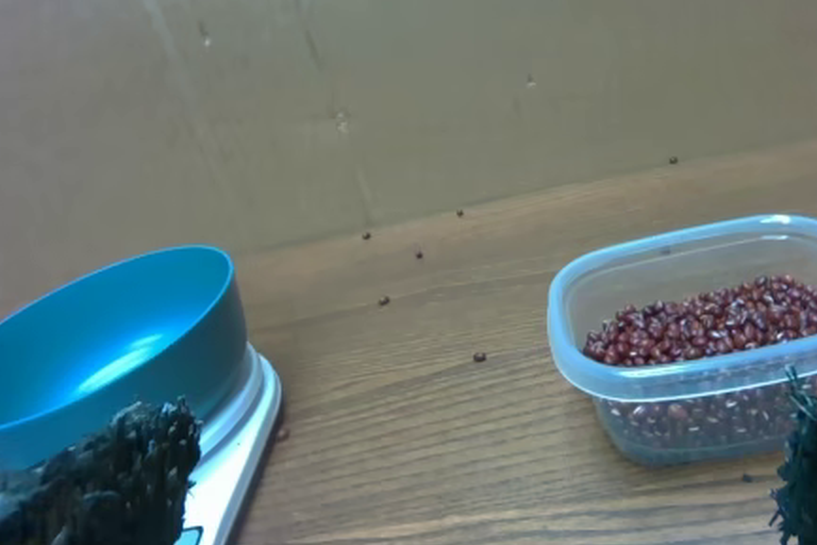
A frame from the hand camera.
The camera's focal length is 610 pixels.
Operator: The white scale at (234, 432) sideways from the fingers: how far?
Robot: 15.5 centimeters to the left
Operator: how far r the fingers from the blue bowl at (131, 336)
Robot: roughly 42.3 centimeters
Operator: By how much should the gripper move forward to bring its tips level with the white scale at (234, 432)?
Robot: roughly 19.9 centimeters
